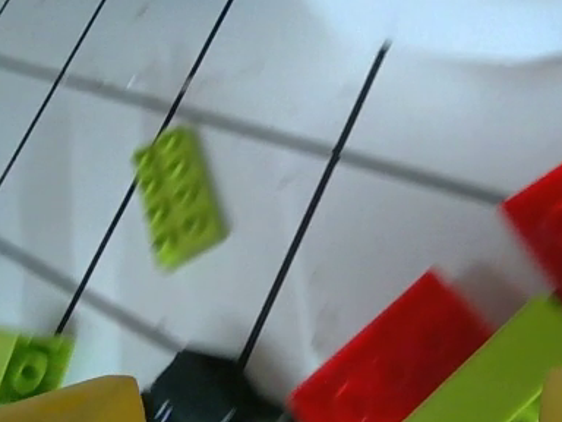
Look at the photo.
The spot at <376, 346> has a depth from the camera of 184 mm.
The camera's distance to the spot at <325, 150> comes out to 245 mm.
Comparing the spot at <107, 226> with the spot at <420, 324>, the nearer to the camera is the spot at <420, 324>.
Of the two, the spot at <454, 406> and the spot at <278, 399>, the one nearest the camera is the spot at <454, 406>.
The estimated depth of the spot at <558, 12> from the camera is 171 mm.
The straight-line distance between the spot at <454, 406> and the spot at <420, 324> is 29 mm.
